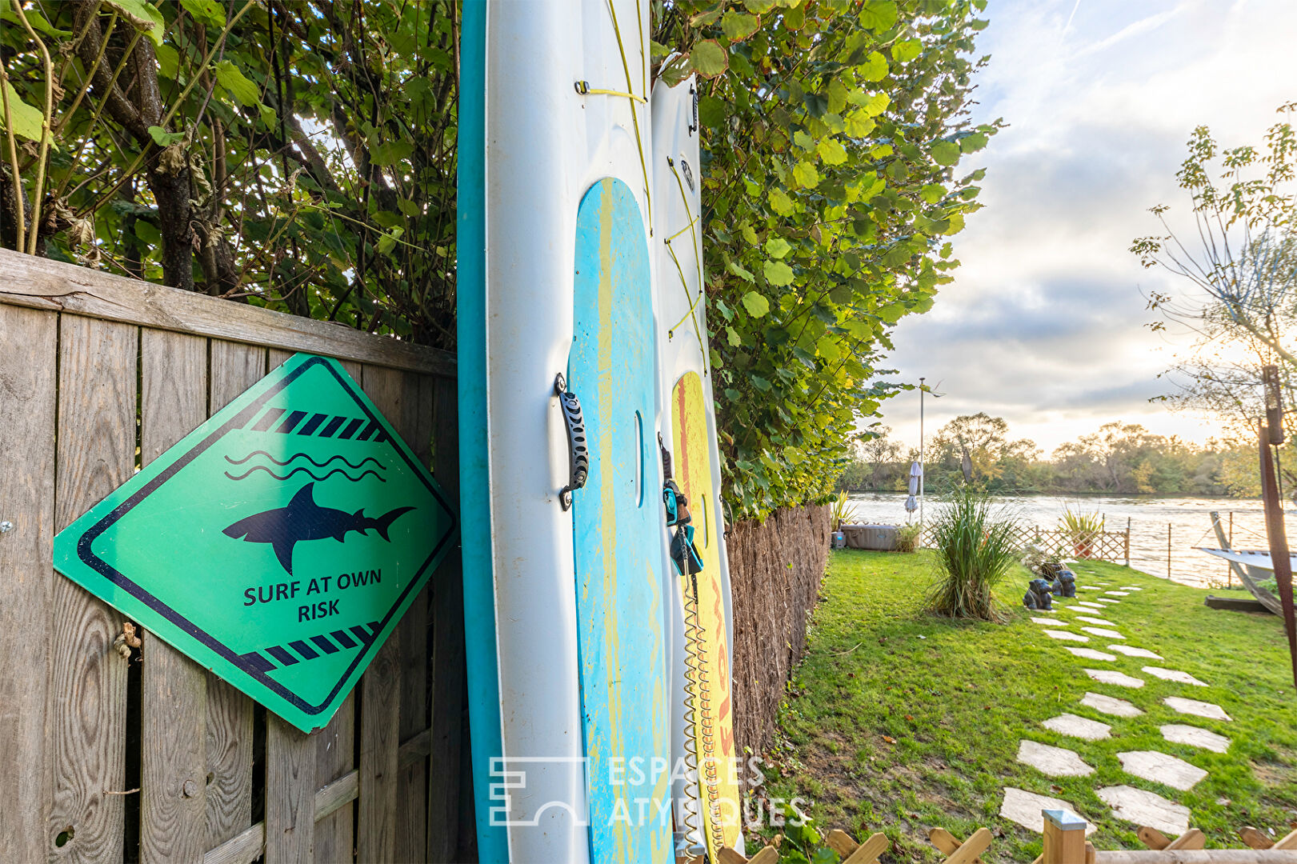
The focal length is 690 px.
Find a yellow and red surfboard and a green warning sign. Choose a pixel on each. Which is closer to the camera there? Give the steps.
Yellow and red surfboard: at (702, 494), depth ≈ 197.2 cm
Green warning sign: at (273, 542), depth ≈ 96.7 cm
Comparison: 96.7 < 197.2
Answer: green warning sign
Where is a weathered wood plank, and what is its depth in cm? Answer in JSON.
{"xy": [222, 694], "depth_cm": 92.6}
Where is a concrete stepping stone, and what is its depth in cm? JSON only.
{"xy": [1031, 809], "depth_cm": 289.0}
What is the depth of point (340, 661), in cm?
104.3
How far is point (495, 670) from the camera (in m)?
0.930
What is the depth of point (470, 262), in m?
0.985
